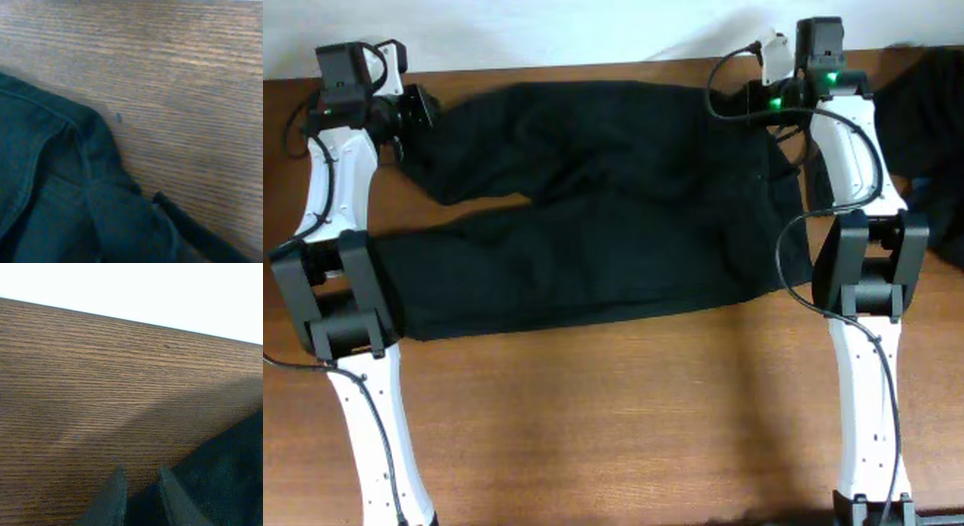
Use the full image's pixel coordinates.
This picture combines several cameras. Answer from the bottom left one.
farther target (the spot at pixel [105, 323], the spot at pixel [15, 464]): The spot at pixel [105, 323]
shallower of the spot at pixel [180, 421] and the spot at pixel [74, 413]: The spot at pixel [74, 413]
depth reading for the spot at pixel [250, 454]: 15.9 cm
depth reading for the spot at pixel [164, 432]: 14.8 cm
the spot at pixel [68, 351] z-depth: 14.3 cm
